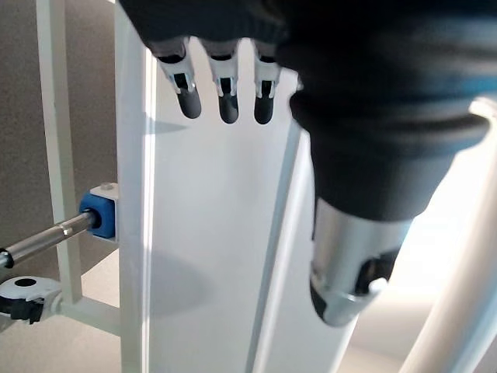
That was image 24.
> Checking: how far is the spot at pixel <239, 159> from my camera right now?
21.0 cm
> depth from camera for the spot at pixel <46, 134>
40.6 cm
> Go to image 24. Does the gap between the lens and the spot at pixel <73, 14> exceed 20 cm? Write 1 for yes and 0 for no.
1
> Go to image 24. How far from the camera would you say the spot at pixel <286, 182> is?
20.0 cm
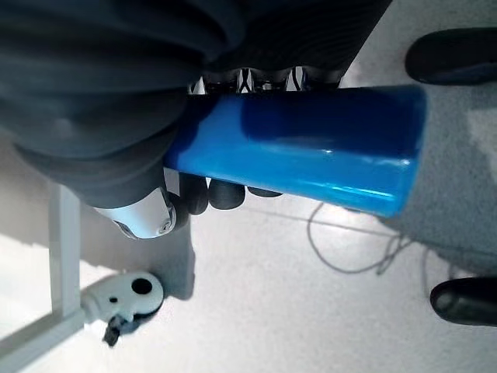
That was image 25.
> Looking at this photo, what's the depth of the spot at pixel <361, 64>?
37.3 cm
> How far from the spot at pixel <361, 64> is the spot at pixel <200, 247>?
40.5 cm
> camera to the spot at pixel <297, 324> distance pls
42.4 cm
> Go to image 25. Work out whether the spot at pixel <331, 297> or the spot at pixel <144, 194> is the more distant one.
The spot at pixel <331, 297>
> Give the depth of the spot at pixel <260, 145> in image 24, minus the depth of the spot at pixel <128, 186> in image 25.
12.6 cm
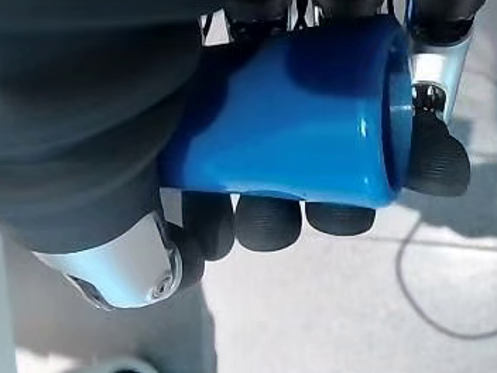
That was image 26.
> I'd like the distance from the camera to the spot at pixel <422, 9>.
11.0 cm
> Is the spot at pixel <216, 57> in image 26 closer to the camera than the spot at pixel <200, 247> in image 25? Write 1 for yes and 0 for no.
1
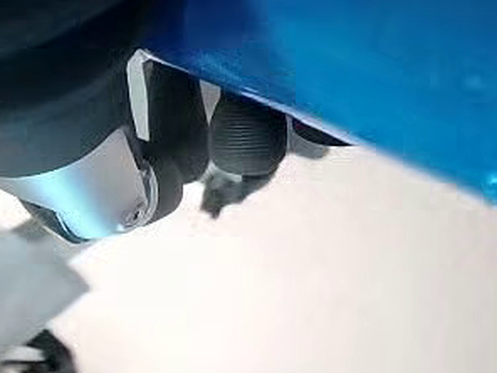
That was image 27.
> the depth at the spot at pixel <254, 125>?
12.1 cm
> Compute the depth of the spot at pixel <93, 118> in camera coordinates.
8.2 cm
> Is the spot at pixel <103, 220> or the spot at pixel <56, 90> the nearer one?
The spot at pixel <56, 90>
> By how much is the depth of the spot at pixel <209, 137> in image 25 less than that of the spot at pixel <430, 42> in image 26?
2.1 cm
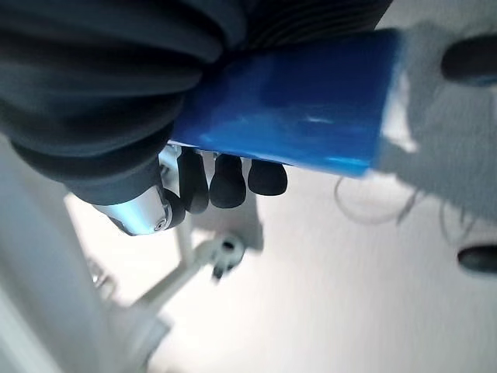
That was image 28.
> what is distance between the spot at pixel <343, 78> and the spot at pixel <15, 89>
7.3 cm
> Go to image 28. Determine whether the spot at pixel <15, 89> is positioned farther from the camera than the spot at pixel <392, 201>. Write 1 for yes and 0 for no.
0
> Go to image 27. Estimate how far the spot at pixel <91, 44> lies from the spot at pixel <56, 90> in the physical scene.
0.7 cm
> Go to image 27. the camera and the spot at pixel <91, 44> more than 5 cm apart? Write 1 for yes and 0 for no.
1
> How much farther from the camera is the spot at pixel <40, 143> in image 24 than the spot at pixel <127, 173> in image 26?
40.5 cm
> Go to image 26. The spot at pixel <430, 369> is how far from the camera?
40.7 cm
